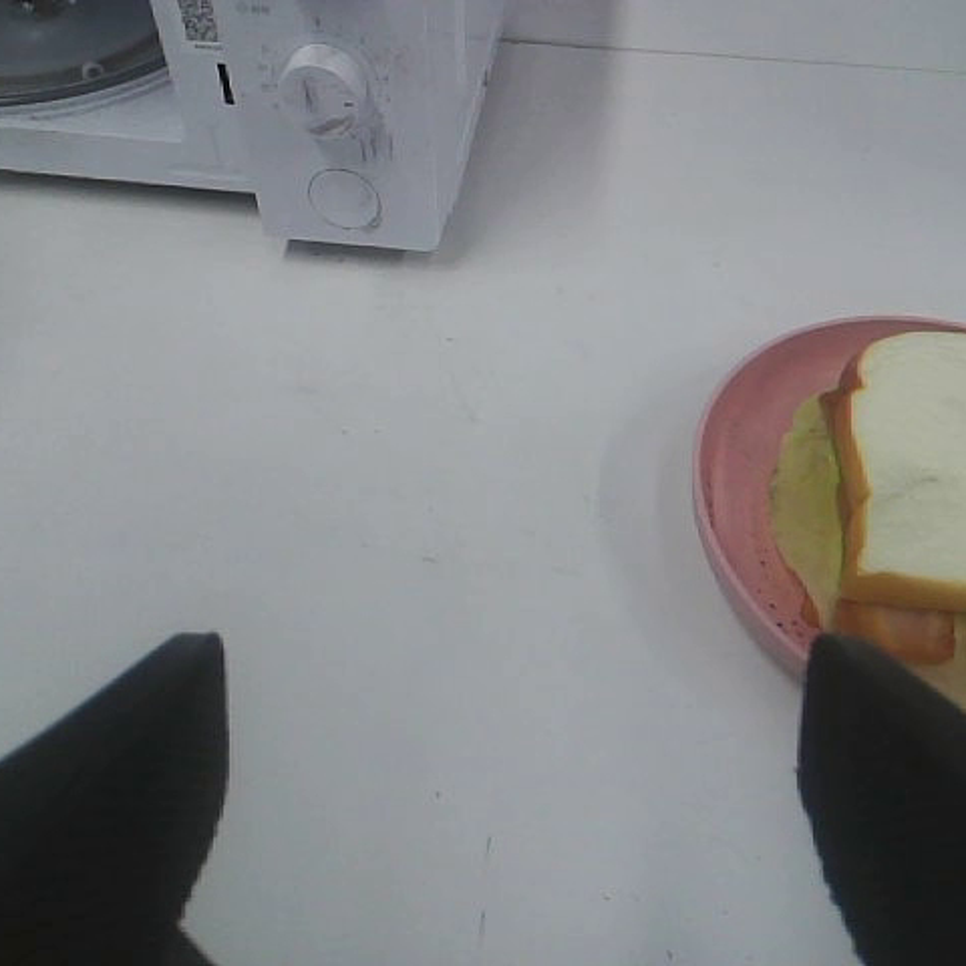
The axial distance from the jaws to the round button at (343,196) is 412 millimetres.
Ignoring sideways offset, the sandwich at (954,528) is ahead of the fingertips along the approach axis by 234 millimetres.
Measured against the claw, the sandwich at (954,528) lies right.
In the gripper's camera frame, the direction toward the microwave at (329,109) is up.
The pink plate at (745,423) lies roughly 348 millimetres from the fingertips.
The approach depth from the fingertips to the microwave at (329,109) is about 369 millimetres.
